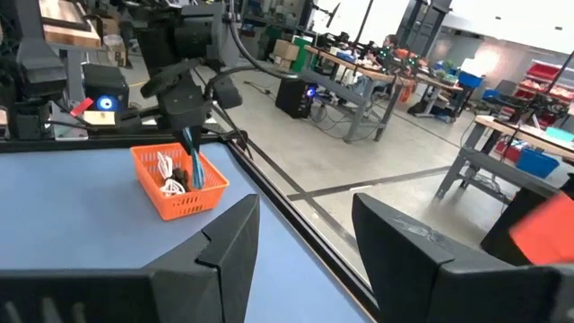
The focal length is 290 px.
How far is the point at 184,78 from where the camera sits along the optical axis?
394mm

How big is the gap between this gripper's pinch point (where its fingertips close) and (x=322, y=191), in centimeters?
221.3

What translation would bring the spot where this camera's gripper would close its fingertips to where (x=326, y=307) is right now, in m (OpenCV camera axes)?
(0.044, 0.179, 0.273)

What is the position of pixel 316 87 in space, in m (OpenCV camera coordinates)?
(0.388, -0.882, 3.635)

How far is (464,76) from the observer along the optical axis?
4873mm

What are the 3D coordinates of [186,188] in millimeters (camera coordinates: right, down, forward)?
(-164, 51, 485)

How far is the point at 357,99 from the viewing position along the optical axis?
3.253 metres

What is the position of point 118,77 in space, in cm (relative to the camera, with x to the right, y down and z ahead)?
(-107.3, -51.9, 186.0)

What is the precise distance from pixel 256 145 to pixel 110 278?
105.48 inches

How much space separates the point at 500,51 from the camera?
15.495ft

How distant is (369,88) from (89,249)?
320.4 centimetres

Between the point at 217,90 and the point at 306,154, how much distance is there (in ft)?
7.892

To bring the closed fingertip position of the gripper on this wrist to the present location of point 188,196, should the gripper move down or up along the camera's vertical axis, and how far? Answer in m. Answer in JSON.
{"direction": "down", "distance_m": 0.039}

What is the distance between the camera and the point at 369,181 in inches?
105.07

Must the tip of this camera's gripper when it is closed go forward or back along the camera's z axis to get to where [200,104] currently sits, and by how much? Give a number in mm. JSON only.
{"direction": "forward", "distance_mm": 269}

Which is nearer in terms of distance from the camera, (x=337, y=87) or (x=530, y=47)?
(x=337, y=87)

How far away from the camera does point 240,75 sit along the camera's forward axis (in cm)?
480.8

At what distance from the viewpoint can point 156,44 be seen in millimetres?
359

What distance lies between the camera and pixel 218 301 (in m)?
0.058

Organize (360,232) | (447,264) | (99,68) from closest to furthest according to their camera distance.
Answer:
(447,264)
(360,232)
(99,68)

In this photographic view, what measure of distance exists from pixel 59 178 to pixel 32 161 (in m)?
0.069

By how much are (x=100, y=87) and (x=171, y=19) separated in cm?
163.8

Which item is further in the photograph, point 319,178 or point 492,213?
point 492,213

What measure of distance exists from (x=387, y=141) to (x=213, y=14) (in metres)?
3.752

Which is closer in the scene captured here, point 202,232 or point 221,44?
point 202,232

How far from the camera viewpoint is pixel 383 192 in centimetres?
257.3

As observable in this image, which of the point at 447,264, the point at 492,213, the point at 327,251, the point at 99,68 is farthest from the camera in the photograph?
the point at 492,213
